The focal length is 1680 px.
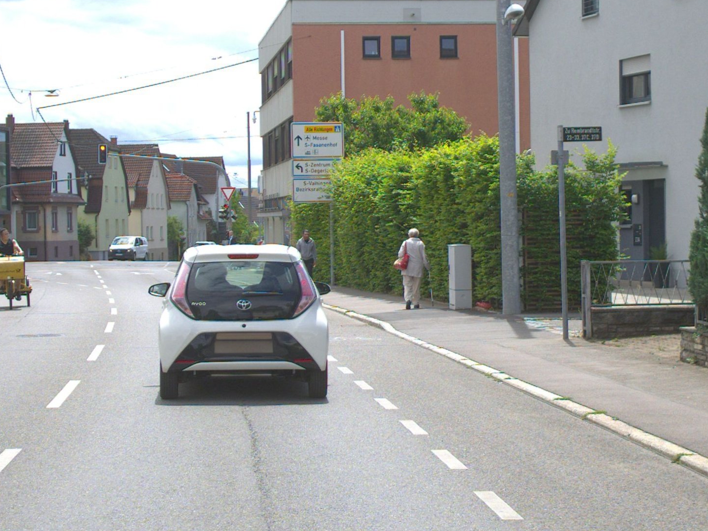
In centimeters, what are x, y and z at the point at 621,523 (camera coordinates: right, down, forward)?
(144, 138, 903)

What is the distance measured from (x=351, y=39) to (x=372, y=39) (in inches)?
31.9

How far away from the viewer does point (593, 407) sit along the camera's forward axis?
1488 cm

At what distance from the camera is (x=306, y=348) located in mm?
15170

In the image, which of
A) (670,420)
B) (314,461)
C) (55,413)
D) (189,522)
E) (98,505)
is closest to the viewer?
(189,522)

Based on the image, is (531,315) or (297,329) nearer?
(297,329)

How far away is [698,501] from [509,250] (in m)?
20.1

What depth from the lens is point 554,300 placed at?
95.4ft

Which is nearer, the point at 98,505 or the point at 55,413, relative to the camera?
the point at 98,505

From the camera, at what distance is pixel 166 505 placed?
31.4ft

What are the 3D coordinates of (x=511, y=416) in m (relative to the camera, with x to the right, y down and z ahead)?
(1.37, 1.30, 14.55)

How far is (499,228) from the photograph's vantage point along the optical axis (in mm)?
29449

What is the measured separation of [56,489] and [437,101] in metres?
43.4

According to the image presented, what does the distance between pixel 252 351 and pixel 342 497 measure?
17.8 ft

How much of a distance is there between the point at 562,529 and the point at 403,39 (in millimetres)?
56351

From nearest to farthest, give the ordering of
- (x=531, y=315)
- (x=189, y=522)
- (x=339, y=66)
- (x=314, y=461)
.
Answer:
1. (x=189, y=522)
2. (x=314, y=461)
3. (x=531, y=315)
4. (x=339, y=66)

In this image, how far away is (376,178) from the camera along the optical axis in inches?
1621

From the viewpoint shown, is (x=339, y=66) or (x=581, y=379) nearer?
(x=581, y=379)

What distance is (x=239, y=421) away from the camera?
14063 mm

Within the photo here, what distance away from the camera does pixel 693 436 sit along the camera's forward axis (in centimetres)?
1245

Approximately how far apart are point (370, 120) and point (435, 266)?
777 inches

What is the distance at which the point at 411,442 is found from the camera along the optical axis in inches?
498

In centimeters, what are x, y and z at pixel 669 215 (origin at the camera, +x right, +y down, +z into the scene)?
(706, -112, 3760)
